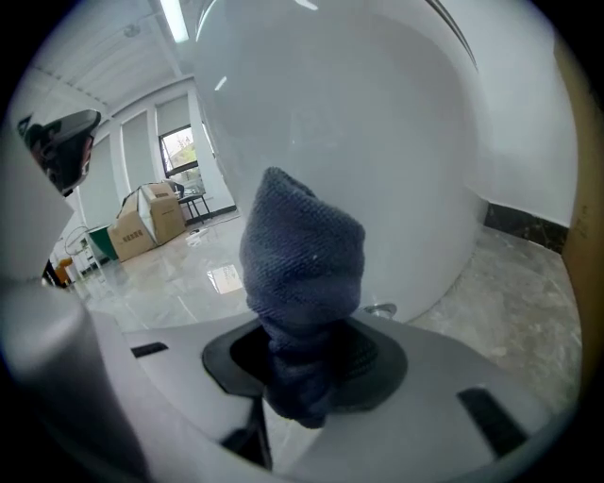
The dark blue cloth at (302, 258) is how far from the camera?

About 2.3 inches from the camera.

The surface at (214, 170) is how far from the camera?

About 78.3 inches from the camera.

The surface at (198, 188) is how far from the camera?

About 85.7 inches from the camera.

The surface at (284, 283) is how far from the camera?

About 2.4 inches from the camera.

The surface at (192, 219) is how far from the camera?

About 79.5 inches from the camera.

